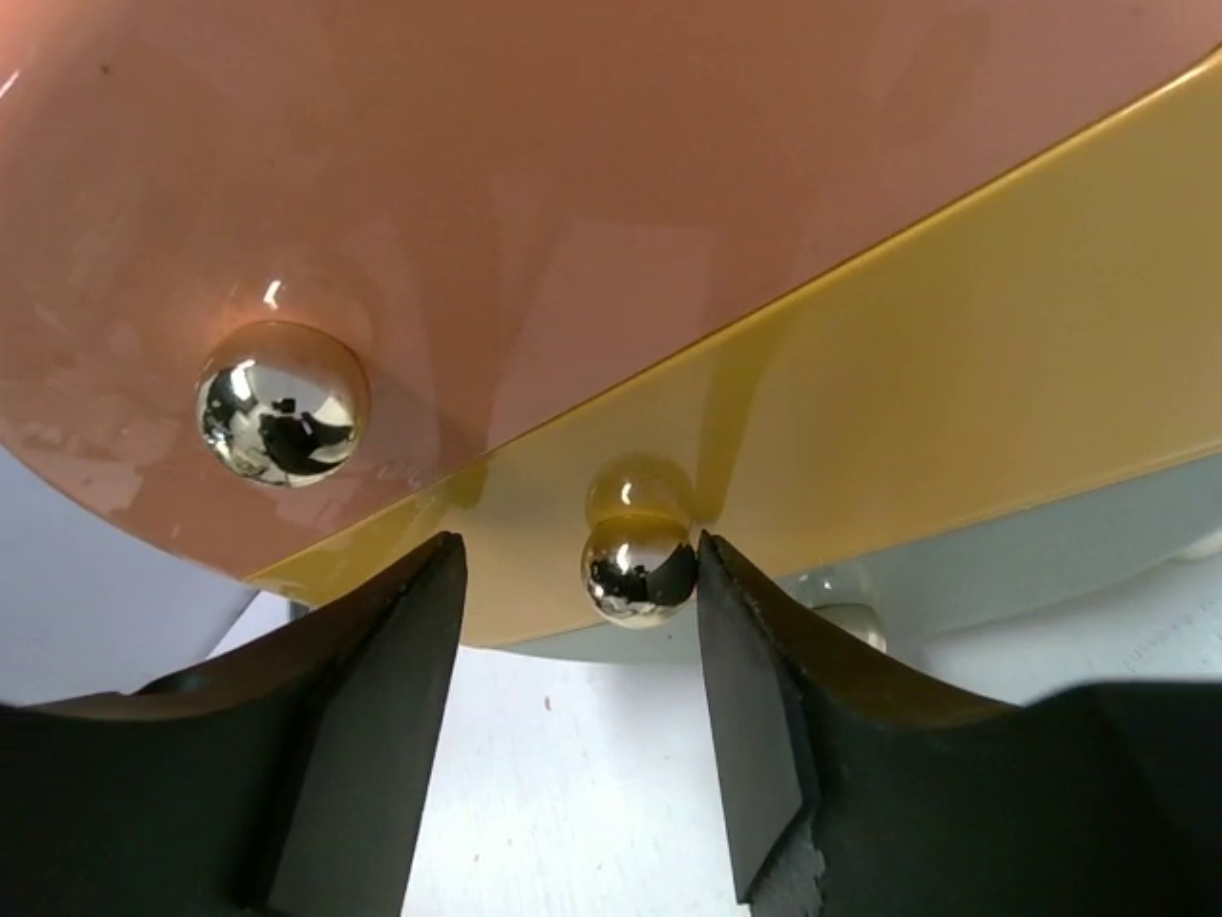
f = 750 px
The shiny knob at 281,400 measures 21 millimeters across.
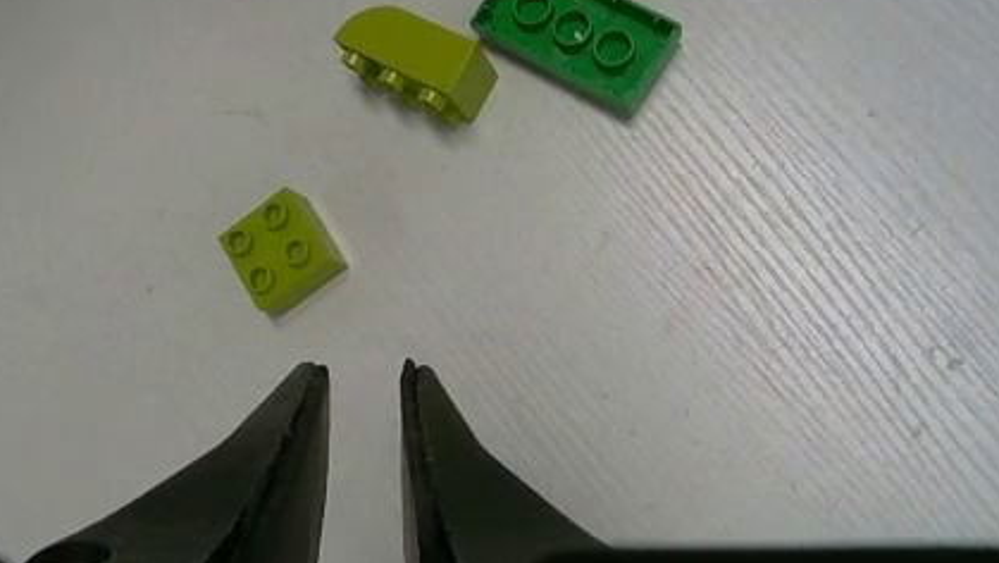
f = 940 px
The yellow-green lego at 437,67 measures 27 millimeters across.
